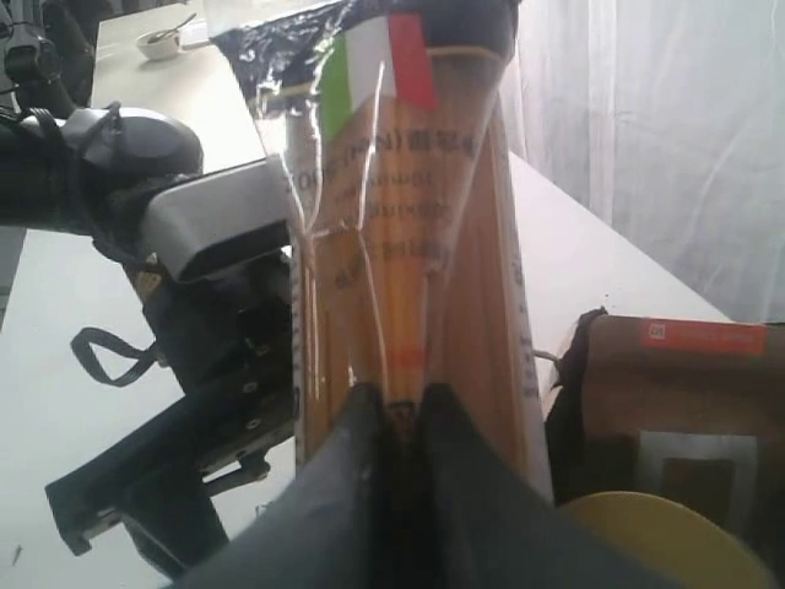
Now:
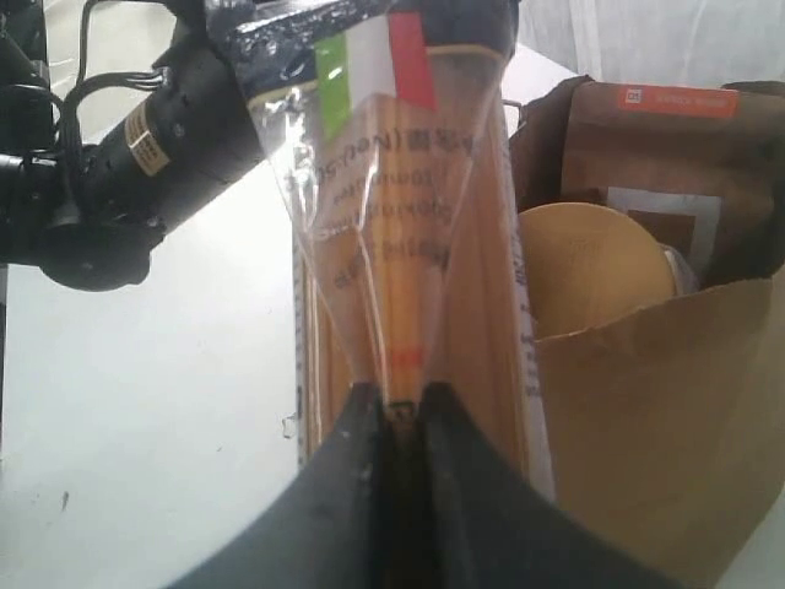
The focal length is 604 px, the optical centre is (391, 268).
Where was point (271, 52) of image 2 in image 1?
moved
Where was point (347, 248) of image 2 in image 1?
moved
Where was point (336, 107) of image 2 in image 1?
moved
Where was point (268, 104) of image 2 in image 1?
moved
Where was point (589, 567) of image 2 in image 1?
on the gripper
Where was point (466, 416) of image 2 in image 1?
on the gripper
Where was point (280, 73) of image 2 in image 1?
moved
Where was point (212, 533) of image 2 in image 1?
out of view
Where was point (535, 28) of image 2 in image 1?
[553, 161]
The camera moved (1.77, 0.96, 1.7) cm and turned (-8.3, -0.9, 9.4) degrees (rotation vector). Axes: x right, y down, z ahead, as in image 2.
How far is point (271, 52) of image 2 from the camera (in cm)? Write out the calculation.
Match in image 1: it moved, so can't triangulate
Depth ≈ 13.2 cm
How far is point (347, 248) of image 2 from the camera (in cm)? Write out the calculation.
Match in image 1: it moved, so can't triangulate
Depth ≈ 11.7 cm
